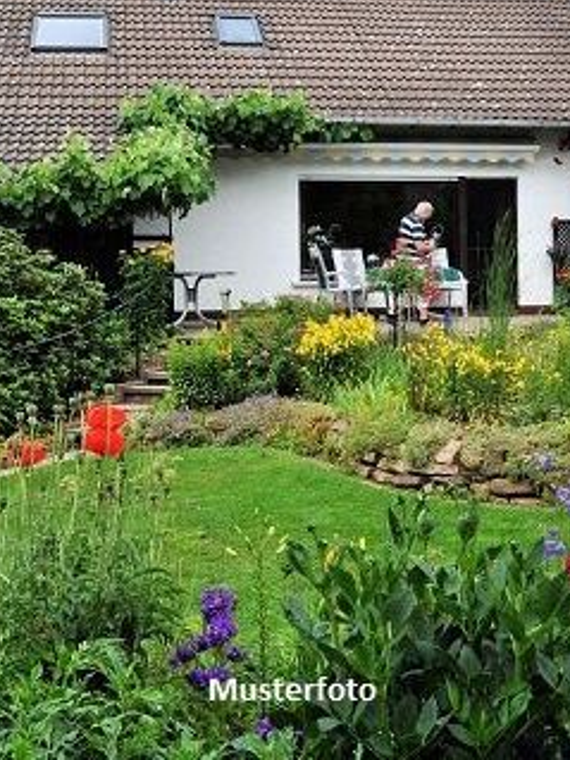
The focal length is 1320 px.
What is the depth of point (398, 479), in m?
8.90
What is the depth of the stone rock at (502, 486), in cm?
849.2
